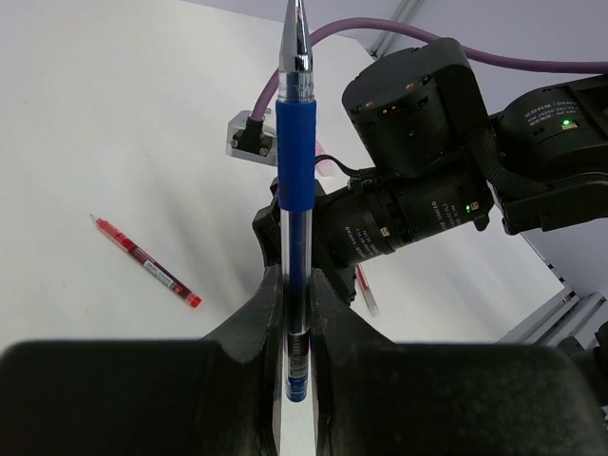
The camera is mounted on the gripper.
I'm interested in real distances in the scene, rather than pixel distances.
(1) Distance of pixel (23,350) relative to pixel (36,133)?
Solution: 15.8 inches
(2) How far is it from pixel (53,36) over to pixel (199,178)?
Solution: 9.9 inches
(3) depth from camera for pixel (36,133)
Solution: 13.7 inches
(4) Does pixel (53,36) appear closer to the camera than pixel (402,41) in this picture?
Solution: yes
